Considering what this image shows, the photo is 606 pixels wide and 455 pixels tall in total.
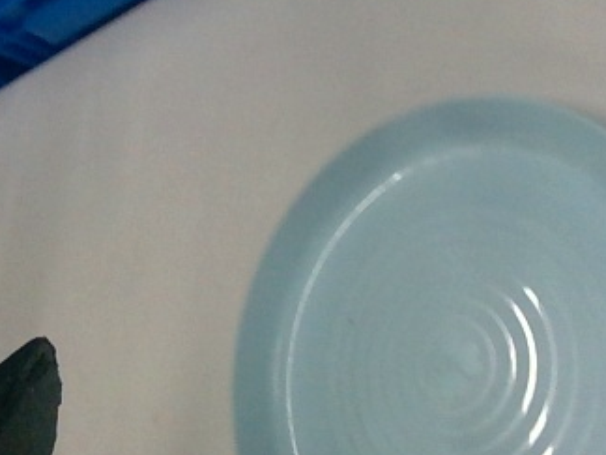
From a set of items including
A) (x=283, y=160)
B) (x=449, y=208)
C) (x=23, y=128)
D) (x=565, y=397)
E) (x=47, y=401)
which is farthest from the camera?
(x=23, y=128)

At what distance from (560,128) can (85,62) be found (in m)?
0.371

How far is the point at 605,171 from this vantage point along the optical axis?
0.785 feet

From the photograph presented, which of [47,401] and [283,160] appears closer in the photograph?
[47,401]

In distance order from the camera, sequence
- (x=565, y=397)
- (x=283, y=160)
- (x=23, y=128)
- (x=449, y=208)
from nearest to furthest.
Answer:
(x=565, y=397), (x=449, y=208), (x=283, y=160), (x=23, y=128)

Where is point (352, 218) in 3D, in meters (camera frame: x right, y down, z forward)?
(0.020, -0.004, 0.307)

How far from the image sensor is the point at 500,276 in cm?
25.5

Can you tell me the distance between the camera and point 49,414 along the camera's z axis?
0.316 ft

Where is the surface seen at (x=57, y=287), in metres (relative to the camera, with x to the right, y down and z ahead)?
(-0.152, 0.037, 0.467)

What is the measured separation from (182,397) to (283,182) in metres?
0.111

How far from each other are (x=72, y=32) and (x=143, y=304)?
257 millimetres

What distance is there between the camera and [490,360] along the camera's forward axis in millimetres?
249

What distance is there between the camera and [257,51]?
38.8 cm

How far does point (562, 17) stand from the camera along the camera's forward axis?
0.886 ft

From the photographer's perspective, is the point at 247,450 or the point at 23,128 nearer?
the point at 247,450

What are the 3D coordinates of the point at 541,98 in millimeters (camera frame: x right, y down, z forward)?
(85, -46, 265)

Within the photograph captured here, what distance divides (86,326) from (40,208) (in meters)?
0.119

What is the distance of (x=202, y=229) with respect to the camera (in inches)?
14.98

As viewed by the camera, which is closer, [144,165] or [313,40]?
[313,40]

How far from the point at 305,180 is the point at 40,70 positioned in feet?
1.069

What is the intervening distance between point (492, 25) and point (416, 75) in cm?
3.7

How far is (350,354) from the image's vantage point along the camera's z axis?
290mm

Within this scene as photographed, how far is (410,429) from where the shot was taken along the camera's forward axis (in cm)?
26.3
